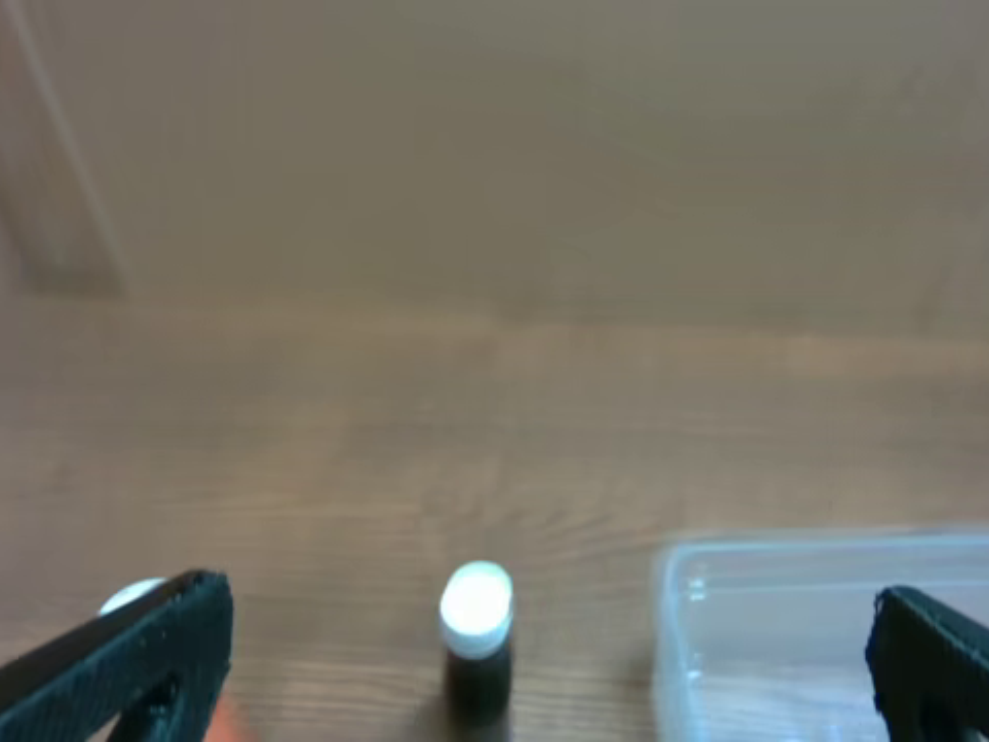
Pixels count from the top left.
The white cap near 479,588 within 50cm of the fingers' ends?
1. Yes
2. No

1

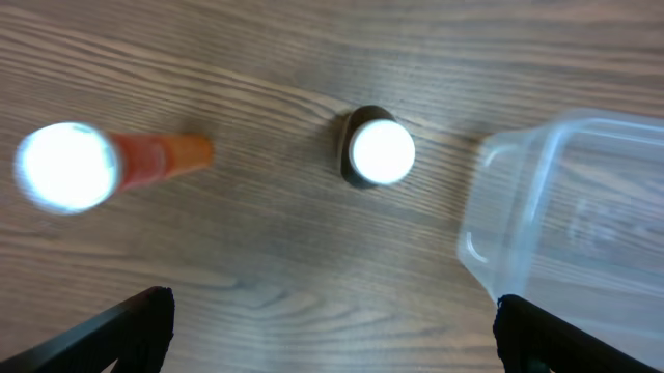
The white cap near 381,149 within 6cm of the fingers' ends?
1. No
2. Yes

1

